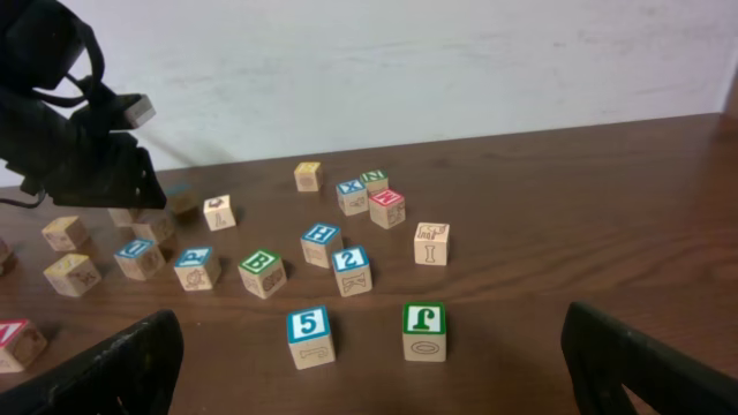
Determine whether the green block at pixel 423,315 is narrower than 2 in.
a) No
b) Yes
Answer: b
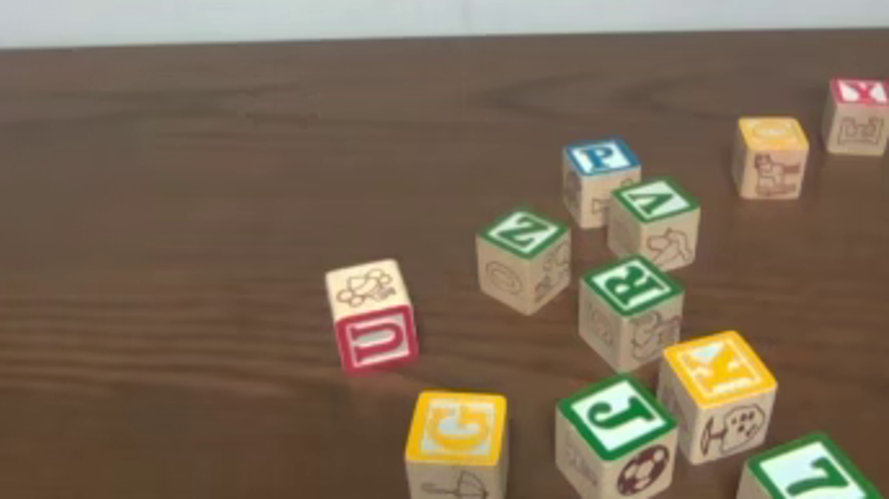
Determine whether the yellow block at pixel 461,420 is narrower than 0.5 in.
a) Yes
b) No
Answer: b
